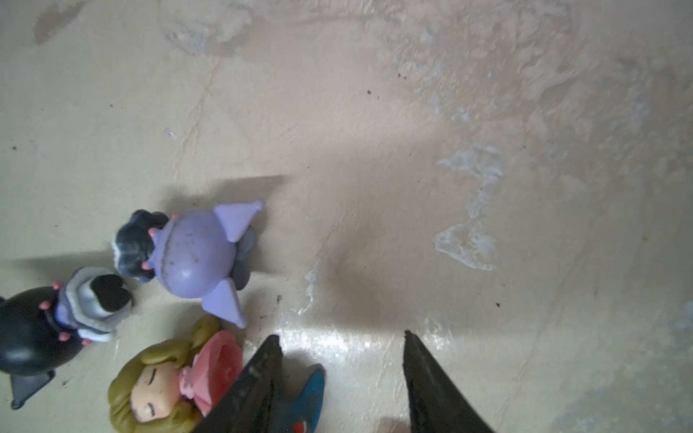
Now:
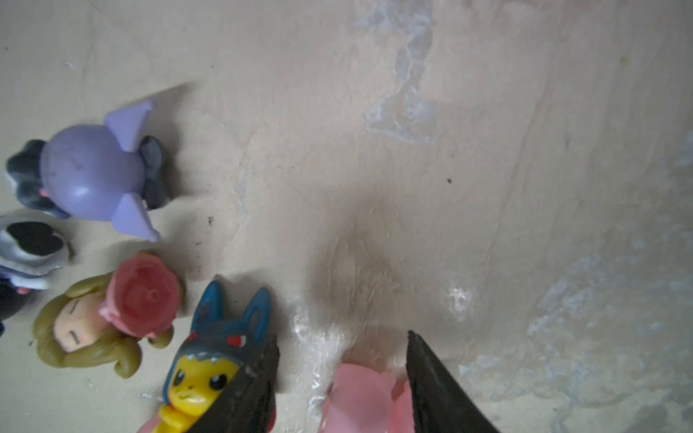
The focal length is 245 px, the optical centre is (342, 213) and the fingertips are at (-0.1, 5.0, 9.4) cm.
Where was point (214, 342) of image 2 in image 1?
[281, 427]
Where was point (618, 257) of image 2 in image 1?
[624, 392]
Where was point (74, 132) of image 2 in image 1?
[193, 225]
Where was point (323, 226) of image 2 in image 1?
[383, 322]
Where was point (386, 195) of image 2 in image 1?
[443, 306]
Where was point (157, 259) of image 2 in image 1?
[231, 336]
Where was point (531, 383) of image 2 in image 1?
out of view
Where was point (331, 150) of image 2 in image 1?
[401, 259]
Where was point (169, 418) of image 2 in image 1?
out of view
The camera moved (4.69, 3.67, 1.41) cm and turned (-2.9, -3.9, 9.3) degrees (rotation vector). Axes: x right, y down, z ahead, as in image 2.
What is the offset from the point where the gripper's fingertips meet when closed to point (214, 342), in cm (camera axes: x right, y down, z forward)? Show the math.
Same point in image 1: (281, 427)
Lens distortion: small
With the camera's turn undone = (281, 427) rotated by (2.9, 3.9, -9.3) degrees = (333, 409)
Disparity in x = 333 - 214 = 119 px
Pixels from centre = 333 - 342 = -9 px
Depth = (focal length * move right - pixels from centre * move ahead) / disparity = (245 * 4.69 - (-9) * 1.41) / 119 = (1149.05 - (-12.69)) / 119 = 1161.74 / 119 = 9.8 cm
Right of the camera ≈ -5.1 cm
Down from the camera ≈ 4.8 cm
Offset = (right, down, depth) - fingertips = (-5.1, 4.8, 9.8) - (-0.1, 5.0, 9.4) = (-5.0, -0.2, 0.4) cm
Between the fingers? maybe
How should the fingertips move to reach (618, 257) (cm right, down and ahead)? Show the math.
Same point in image 1: (624, 392)
Lens distortion: small, but non-square pixels can throw off triangulation
Estimated depth ≈ 10.3 cm
Right of the camera ≈ 11.7 cm
Down from the camera ≈ 1.7 cm
Offset = (right, down, depth) - fingertips = (11.7, 1.7, 10.3) - (-0.1, 5.0, 9.4) = (11.8, -3.3, 0.9) cm
Between the fingers? no
